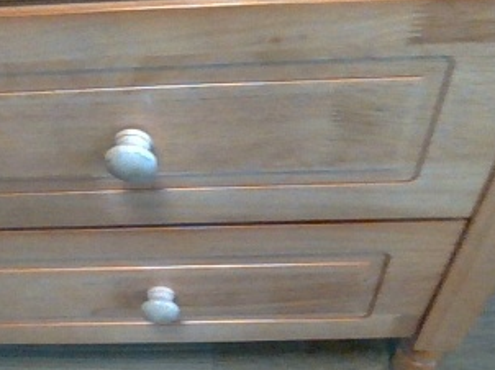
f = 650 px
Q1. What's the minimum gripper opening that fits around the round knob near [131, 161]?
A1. 0.023 meters

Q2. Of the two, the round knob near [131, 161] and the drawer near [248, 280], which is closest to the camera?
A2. the round knob

